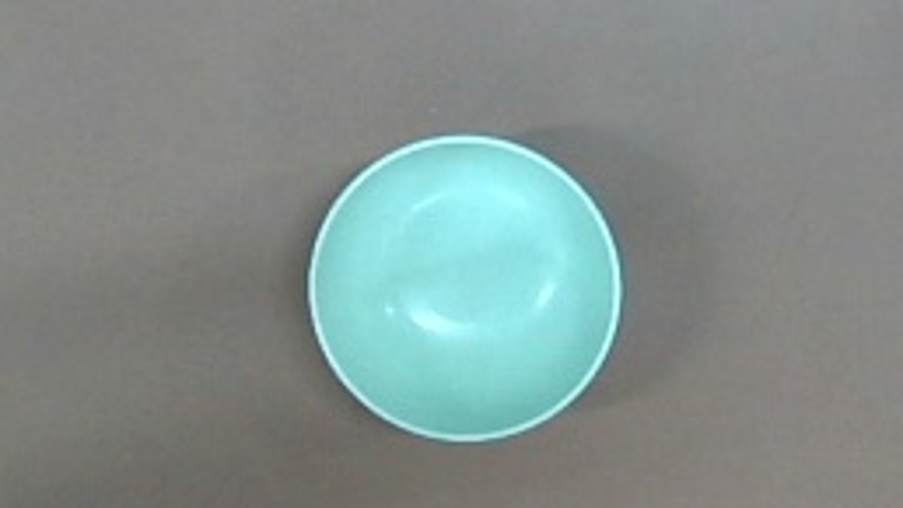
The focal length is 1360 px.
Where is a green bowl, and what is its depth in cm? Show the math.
Location: (467, 264)
Edge pixels: (309, 289), (621, 289)
Apparent size = 621 - 309 = 312 px
Actual size ≈ 13.9 cm
Depth = focal length × actual size / apparent size = 1360 × 13.9 / 312 = 60.6 cm
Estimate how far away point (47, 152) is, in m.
0.623
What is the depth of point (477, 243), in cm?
62.6
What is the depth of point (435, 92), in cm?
62.4
